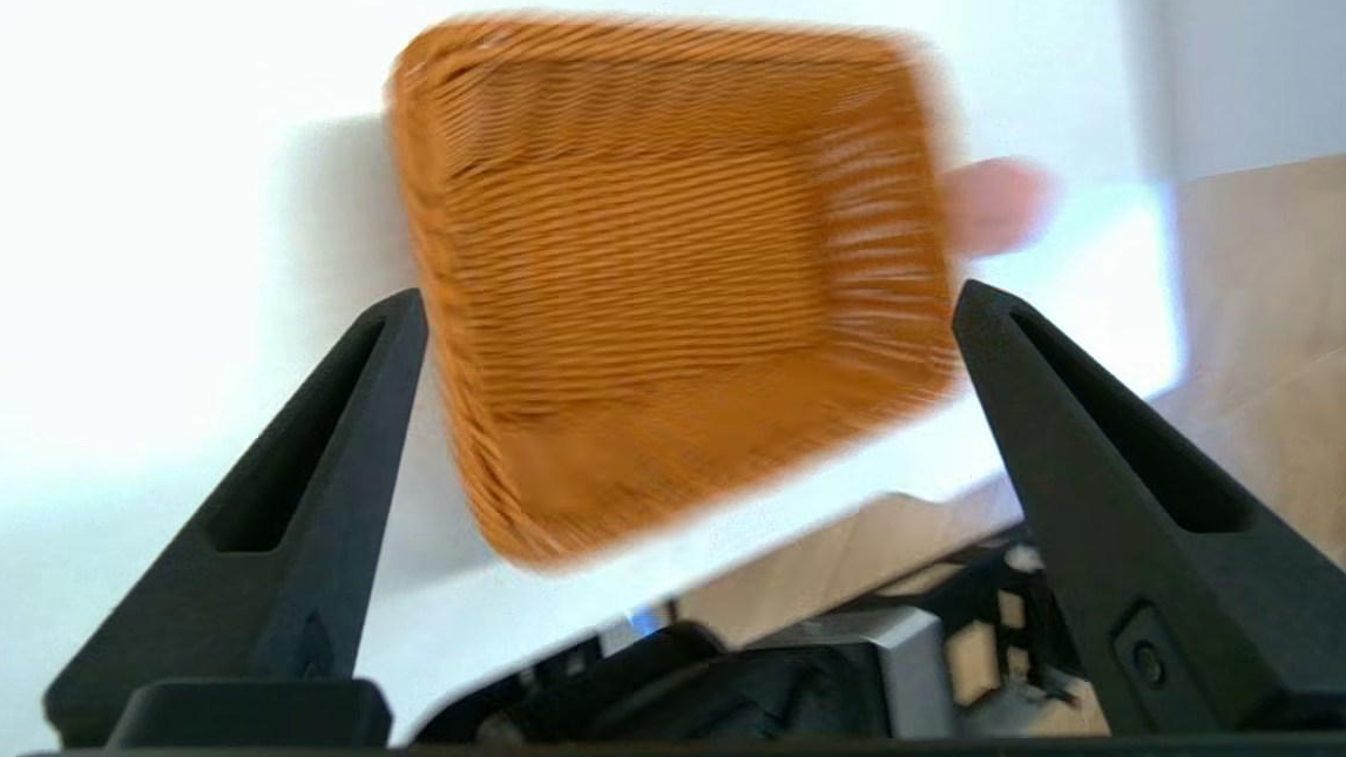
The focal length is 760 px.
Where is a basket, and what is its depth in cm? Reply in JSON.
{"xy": [670, 265], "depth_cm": 41.2}
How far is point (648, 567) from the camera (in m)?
0.411
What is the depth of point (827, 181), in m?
0.452
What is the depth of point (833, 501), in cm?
49.4
